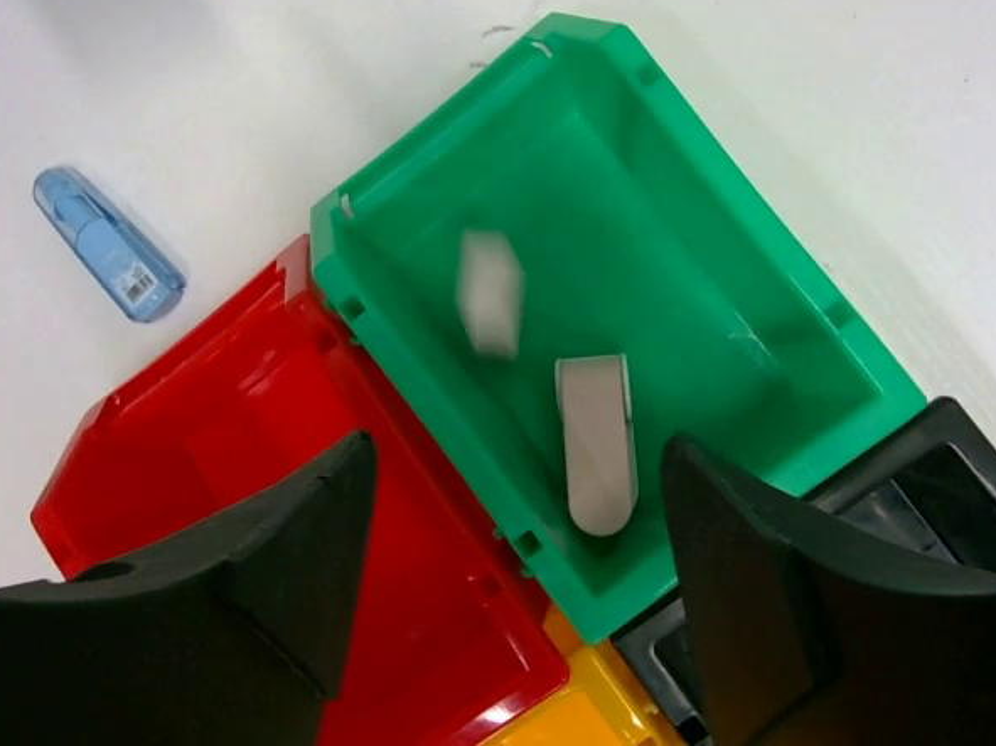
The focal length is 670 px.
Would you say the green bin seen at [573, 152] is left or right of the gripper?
right
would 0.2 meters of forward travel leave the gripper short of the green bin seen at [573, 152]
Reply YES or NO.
NO
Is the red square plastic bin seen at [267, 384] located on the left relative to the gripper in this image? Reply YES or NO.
YES
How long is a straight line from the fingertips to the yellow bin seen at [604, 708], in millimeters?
97 millimeters
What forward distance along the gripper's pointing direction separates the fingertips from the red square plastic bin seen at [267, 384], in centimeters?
9.5 centimeters
